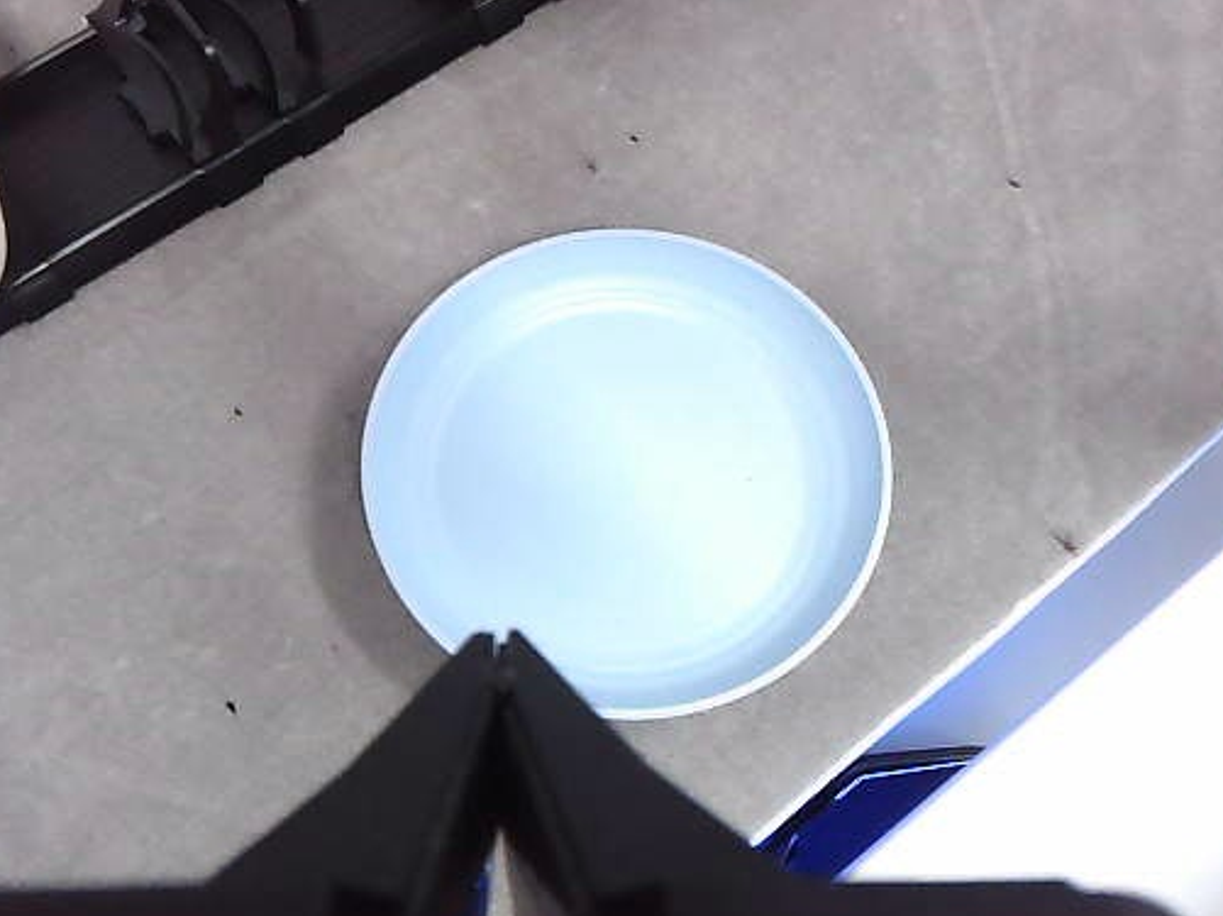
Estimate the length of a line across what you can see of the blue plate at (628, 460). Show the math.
Actual span ≈ 20.2 cm
Edges: (386, 365), (870, 567)
Span in pixels = √((870 − 386)² + (567 − 365)²) = 524 px
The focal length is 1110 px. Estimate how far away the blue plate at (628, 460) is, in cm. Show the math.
Distance = focal length × actual span ÷ span in pixels = 1110 × 20.2 ÷ 524 = 42.8 cm
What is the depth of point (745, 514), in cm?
42.8
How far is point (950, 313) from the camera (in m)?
0.458
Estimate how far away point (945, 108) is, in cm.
49.7
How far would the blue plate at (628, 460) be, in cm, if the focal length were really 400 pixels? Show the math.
Distance = focal length × actual span ÷ span in pixels = 400 × 20.2 ÷ 524 = 15.4 cm
